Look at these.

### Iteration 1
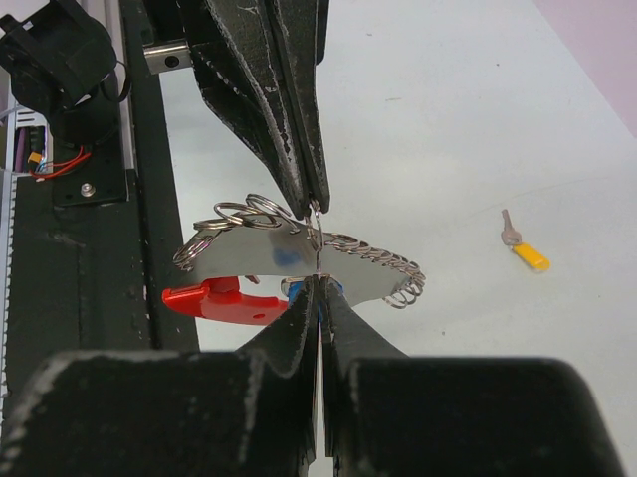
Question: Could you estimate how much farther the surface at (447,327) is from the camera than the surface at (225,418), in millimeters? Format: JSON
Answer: {"result_mm": 385}

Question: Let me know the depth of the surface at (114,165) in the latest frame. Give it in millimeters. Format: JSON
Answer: {"result_mm": 429}


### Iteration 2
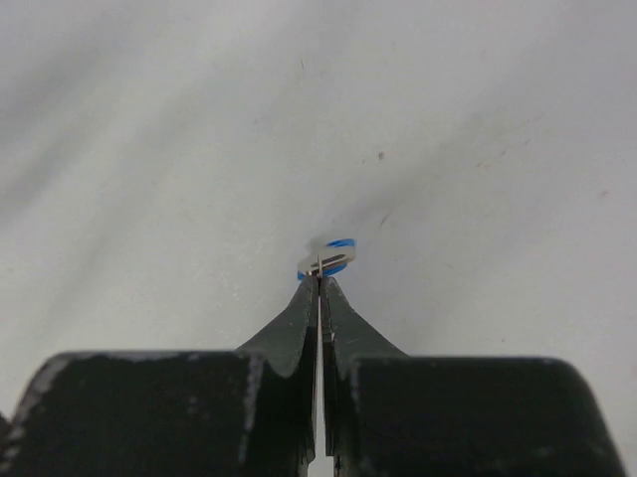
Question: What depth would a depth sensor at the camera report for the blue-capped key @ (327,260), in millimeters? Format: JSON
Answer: {"result_mm": 209}


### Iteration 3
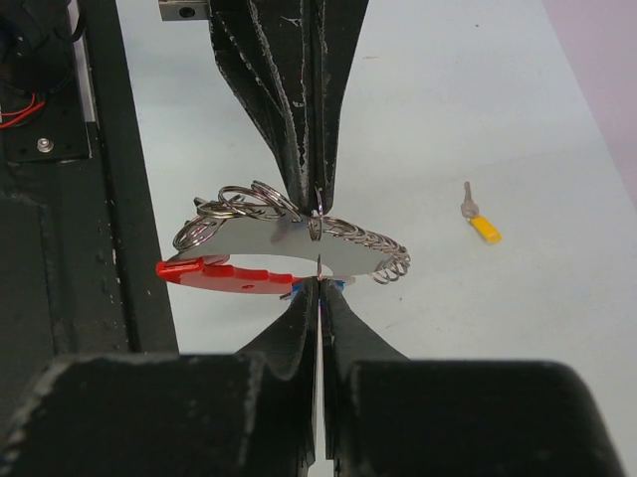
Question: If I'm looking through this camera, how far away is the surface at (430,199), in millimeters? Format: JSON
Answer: {"result_mm": 501}

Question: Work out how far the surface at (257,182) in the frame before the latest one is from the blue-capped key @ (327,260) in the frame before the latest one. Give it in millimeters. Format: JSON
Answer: {"result_mm": 57}

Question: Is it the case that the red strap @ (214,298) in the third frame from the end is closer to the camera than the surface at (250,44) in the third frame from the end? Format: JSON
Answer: {"result": false}


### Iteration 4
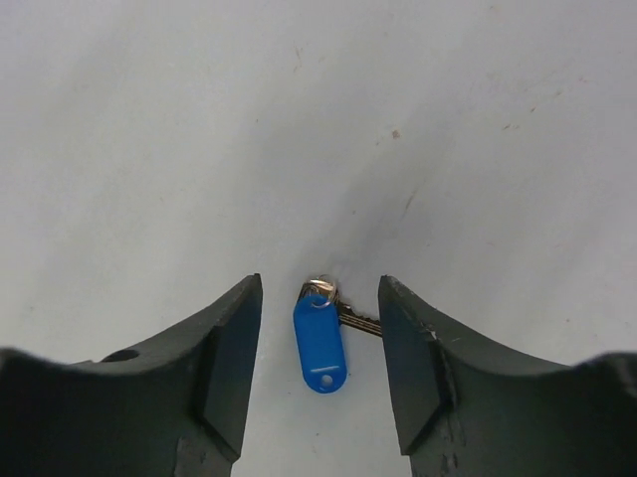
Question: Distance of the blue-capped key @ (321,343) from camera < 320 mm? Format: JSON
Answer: {"result": true}

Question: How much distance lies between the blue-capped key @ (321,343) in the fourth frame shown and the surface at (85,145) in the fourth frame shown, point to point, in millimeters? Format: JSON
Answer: {"result_mm": 171}


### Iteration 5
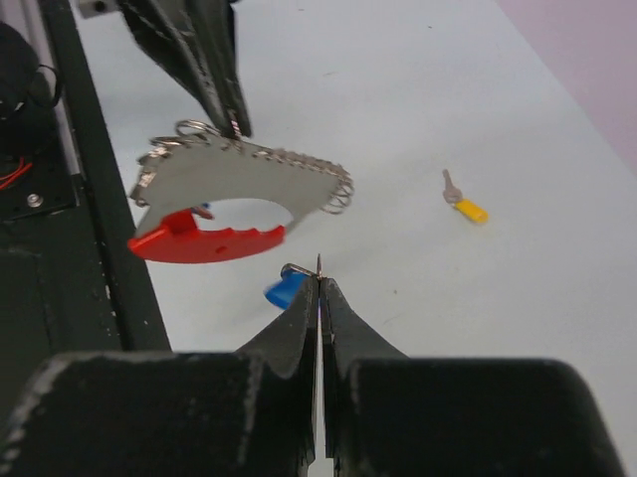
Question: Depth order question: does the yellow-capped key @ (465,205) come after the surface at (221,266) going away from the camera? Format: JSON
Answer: {"result": true}

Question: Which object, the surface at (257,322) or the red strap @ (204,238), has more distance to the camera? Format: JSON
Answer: {"result": "surface at (257,322)"}

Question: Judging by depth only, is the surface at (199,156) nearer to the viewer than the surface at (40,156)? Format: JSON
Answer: {"result": true}


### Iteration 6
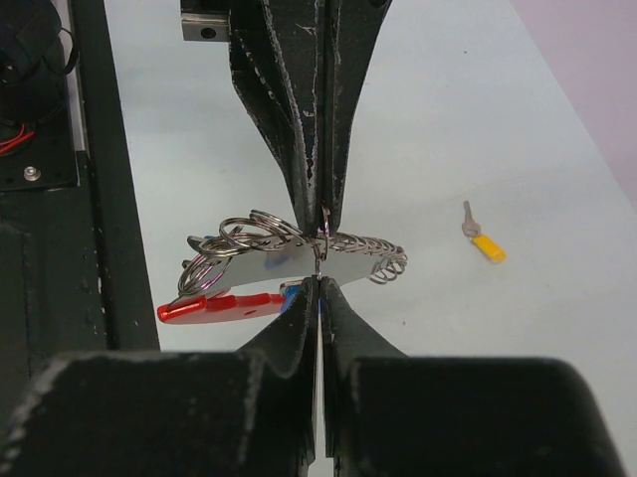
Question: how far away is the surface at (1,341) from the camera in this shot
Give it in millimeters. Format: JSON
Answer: {"result_mm": 328}

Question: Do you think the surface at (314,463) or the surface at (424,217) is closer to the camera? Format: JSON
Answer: {"result": "surface at (314,463)"}

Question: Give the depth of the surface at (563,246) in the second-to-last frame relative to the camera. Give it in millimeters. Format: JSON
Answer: {"result_mm": 515}

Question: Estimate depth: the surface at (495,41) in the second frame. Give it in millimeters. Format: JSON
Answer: {"result_mm": 220}

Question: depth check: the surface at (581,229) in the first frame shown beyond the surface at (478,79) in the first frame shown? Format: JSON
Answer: {"result": false}

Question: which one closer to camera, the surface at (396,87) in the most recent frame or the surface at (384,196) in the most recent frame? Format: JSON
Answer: {"result": "surface at (384,196) in the most recent frame"}

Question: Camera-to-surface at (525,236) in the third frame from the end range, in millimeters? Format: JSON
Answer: {"result_mm": 195}

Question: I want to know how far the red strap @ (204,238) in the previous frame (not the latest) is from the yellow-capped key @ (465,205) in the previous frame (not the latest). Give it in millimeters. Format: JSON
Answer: {"result_mm": 386}

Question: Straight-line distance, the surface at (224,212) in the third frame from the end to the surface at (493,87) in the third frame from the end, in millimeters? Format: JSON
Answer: {"result_mm": 158}

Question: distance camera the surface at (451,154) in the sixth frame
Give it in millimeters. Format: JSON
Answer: {"result_mm": 538}

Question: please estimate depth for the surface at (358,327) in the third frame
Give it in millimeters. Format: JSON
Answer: {"result_mm": 94}

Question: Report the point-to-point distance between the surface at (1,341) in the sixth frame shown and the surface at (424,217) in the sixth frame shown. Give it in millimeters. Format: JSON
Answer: {"result_mm": 446}

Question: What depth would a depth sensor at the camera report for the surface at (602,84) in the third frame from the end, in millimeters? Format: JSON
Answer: {"result_mm": 201}

